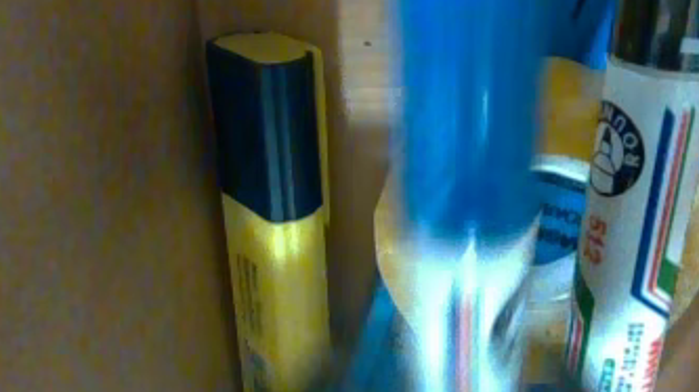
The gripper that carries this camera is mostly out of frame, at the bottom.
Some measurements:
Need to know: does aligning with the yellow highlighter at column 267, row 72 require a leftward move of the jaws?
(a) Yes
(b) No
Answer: a
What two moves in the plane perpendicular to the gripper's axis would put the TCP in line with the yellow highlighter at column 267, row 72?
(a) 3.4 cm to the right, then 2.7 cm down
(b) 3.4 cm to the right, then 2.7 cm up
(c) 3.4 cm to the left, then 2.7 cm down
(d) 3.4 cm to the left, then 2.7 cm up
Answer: d
